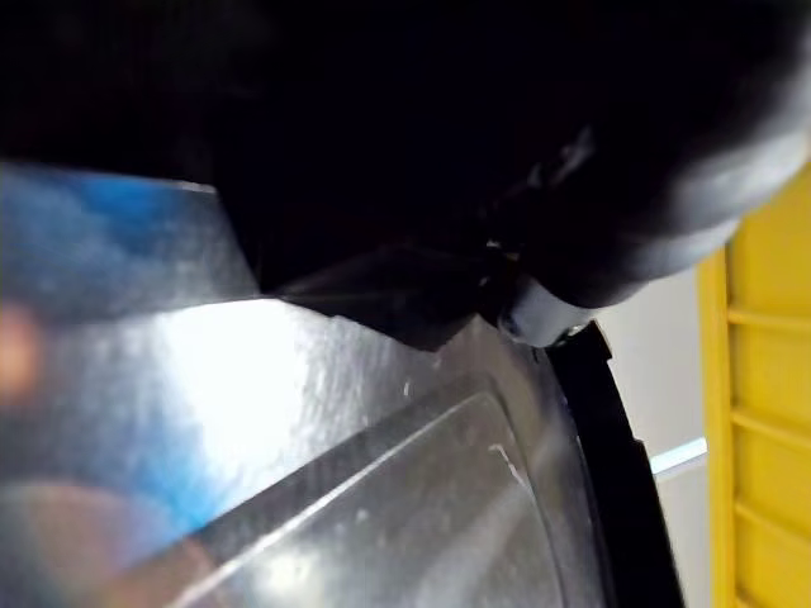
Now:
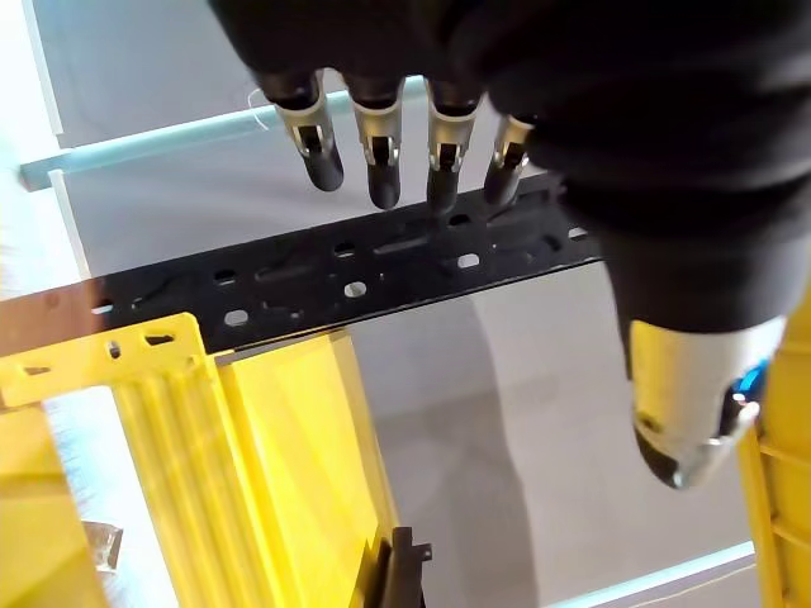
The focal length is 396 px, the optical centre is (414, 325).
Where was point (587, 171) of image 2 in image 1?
on the gripper
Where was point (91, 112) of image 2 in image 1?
out of view
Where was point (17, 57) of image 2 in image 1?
out of view
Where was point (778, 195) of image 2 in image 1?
moved
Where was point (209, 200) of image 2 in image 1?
out of view
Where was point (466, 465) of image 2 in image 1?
hidden
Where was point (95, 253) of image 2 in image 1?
out of view
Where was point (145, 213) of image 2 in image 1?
out of view
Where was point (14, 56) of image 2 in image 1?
out of view
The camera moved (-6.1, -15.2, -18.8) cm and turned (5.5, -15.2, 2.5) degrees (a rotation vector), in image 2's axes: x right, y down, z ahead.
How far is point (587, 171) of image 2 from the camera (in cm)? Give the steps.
Match in image 1: it moves with the camera, so can't triangulate
Depth by eye ≈ 5.6 cm
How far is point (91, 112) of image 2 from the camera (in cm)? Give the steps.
Match in image 1: out of view, so can't triangulate
Depth by eye ≈ 79.4 cm
